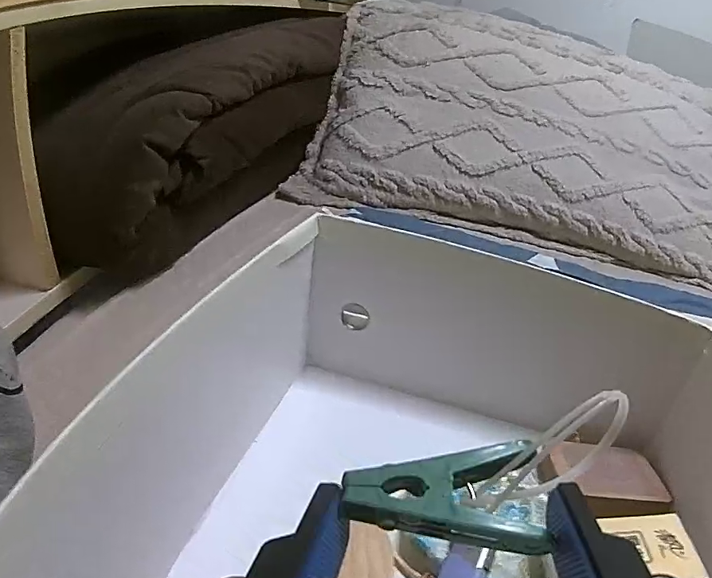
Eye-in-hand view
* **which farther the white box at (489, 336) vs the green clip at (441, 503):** white box
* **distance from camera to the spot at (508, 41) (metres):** 0.660
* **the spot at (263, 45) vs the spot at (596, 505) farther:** spot at (263, 45)
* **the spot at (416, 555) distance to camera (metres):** 0.210
